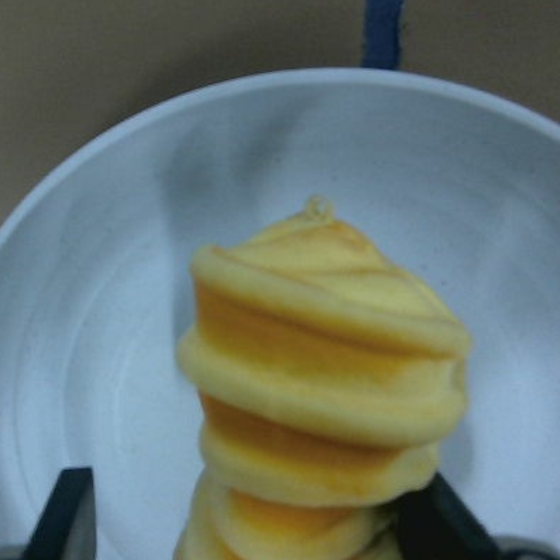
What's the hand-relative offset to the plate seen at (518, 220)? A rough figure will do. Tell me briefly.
69 millimeters right, 67 millimeters up and 9 millimeters forward, gripper frame.

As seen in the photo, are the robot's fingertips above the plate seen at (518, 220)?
No.

